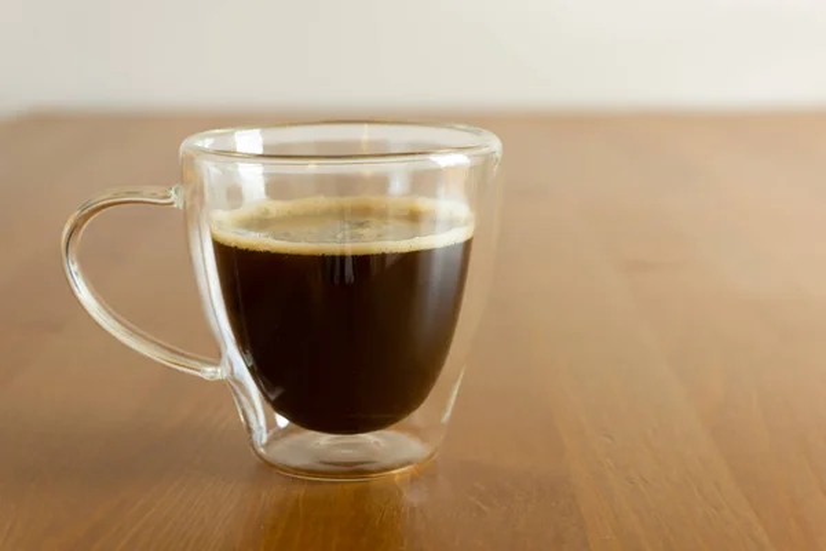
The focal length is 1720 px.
How wide is the black coffee from the gripper's point of view?
Answer:
Around 6.1cm across.
Sanity check: how long is the cup rim really?
Answer:
I make the cup rim about 8.6cm.
What's the end-to-end length of the cup base?
Answer:
Somewhere around 4.7cm.
What's the minimum gripper opening that fits around the clear glass handle?
Answer:
My estimate is 3.7cm.
Width across the glass cup at x=331, y=283, please.
Answer:
Around 9.9cm, I'd say.
